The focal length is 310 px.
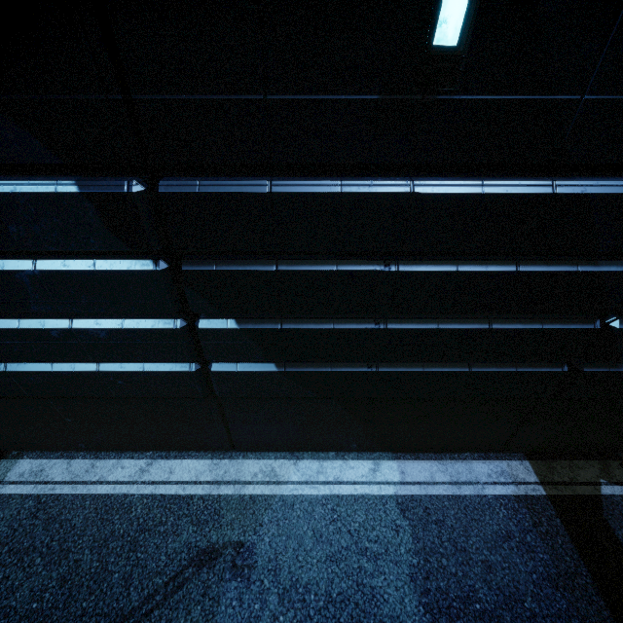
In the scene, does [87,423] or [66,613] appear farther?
[87,423]

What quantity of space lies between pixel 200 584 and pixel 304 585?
1.76m

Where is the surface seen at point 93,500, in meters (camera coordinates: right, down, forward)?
(-4.39, 3.82, 6.29)

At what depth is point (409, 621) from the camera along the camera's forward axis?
16.1ft

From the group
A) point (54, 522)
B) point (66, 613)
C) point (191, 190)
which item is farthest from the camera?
point (54, 522)

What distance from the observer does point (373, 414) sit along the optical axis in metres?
6.12

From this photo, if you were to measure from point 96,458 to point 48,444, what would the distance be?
1.05 m

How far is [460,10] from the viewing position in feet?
8.16

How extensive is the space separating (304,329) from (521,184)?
3.05 m

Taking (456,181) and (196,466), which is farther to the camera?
(196,466)

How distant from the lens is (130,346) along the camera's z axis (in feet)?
15.4

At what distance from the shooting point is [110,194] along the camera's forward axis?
3293 millimetres

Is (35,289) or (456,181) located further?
(35,289)

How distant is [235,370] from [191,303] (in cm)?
140

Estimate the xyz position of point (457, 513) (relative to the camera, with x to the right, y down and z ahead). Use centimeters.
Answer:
(285, 396, 611)

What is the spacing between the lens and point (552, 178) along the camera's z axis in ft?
11.0

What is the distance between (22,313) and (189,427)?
346 centimetres

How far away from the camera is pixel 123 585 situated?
526 centimetres

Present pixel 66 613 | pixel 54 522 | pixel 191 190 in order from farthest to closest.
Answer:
pixel 54 522, pixel 66 613, pixel 191 190

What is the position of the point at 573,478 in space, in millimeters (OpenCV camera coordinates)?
(5583, 3553, 6629)

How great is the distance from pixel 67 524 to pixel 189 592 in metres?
2.81

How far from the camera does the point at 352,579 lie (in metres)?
5.32

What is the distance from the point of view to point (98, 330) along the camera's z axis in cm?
448
